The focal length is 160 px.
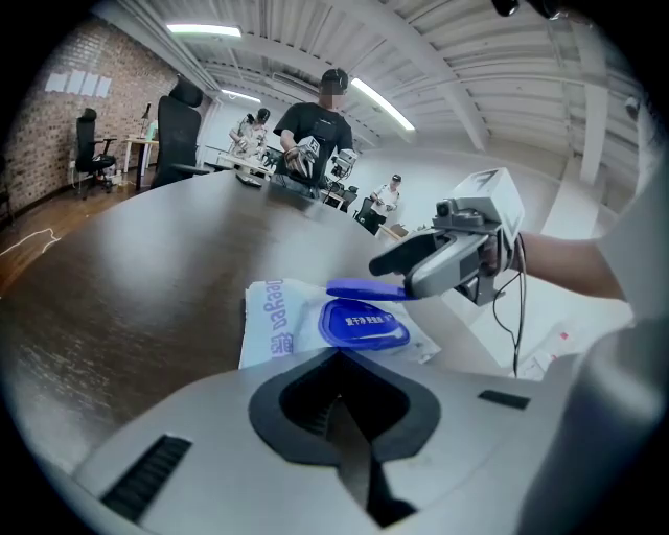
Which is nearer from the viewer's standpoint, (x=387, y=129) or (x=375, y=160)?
(x=387, y=129)

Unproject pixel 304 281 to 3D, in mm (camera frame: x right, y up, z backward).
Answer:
(-43, -18, -209)

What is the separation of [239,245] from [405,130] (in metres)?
4.190

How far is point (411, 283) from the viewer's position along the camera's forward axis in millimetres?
115

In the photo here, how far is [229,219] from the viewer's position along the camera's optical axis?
24.2cm

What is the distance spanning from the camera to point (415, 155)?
9.043ft

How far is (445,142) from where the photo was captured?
213.7cm

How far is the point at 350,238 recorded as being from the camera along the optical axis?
54.2cm

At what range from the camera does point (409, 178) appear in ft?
9.478

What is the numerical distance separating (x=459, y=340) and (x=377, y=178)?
4.341 metres

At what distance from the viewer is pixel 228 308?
11.9 centimetres

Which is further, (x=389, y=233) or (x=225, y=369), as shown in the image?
(x=389, y=233)

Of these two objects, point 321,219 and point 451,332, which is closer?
point 451,332

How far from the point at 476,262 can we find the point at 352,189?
14.335 feet

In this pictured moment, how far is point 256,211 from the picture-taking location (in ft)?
1.098

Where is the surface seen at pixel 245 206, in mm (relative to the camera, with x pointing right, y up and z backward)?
(-216, 148, -330)

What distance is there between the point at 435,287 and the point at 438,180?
323.4 centimetres

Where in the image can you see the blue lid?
[366,293]
